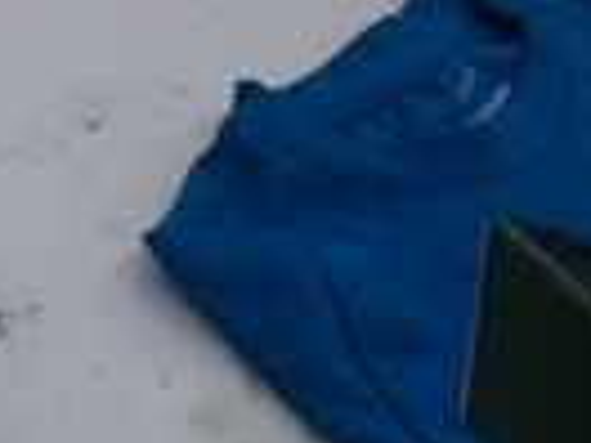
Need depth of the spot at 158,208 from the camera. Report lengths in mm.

243 mm

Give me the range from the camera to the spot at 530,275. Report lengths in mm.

103 mm

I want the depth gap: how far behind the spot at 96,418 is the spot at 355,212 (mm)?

61 mm

